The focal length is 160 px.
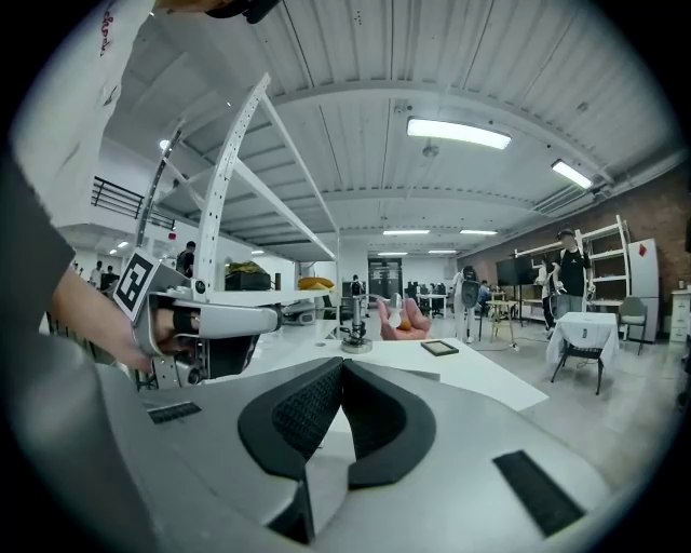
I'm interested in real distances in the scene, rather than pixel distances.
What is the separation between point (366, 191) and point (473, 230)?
3278 millimetres

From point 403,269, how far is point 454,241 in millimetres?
1937

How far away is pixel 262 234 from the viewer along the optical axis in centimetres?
111.9

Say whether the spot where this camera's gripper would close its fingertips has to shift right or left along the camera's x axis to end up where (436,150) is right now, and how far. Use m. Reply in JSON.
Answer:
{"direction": "right", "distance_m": 0.986}

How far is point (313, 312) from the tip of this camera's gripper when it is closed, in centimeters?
176.2

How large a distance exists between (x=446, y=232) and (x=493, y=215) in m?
1.437

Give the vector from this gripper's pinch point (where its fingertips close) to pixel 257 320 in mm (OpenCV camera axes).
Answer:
(-78, -11, 36)

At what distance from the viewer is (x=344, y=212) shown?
12.321 ft

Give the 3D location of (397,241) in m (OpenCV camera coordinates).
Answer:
(1.544, -1.044, 4.703)

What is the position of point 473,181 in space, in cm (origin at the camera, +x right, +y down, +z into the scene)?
(231.9, -172.2, 227.9)

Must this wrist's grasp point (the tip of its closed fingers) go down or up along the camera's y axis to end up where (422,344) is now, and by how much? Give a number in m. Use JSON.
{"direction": "down", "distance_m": 0.265}

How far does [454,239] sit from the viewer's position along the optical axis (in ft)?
15.043

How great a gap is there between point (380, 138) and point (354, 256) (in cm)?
333.6

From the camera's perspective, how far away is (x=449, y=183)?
244.8 centimetres

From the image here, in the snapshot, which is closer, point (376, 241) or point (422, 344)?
point (422, 344)

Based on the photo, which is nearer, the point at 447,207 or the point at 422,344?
the point at 422,344

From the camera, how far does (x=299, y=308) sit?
1.756 m

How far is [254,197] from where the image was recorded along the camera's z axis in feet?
2.007

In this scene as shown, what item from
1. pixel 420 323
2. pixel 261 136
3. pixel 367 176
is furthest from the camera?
pixel 367 176

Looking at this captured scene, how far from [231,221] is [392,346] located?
3.720 feet

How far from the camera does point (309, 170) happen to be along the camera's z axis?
2291 millimetres

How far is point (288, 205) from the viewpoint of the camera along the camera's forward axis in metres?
1.469

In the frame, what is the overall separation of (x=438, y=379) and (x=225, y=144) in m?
0.895

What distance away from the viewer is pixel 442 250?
468.4cm

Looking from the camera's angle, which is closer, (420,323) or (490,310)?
(420,323)

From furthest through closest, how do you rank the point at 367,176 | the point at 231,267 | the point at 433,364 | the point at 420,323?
the point at 367,176 → the point at 420,323 → the point at 231,267 → the point at 433,364

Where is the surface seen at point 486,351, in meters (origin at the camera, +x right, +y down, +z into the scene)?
(2.178, 1.175, 1.935)
